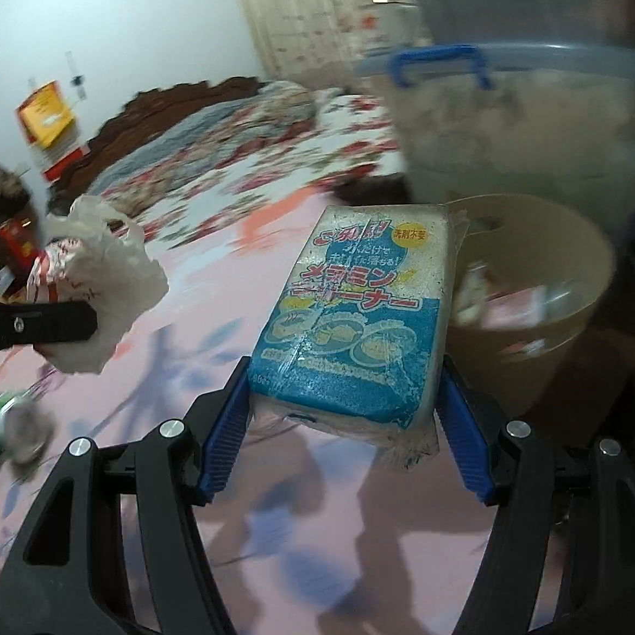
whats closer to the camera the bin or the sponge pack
sponge pack

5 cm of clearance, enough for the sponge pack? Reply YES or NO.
NO

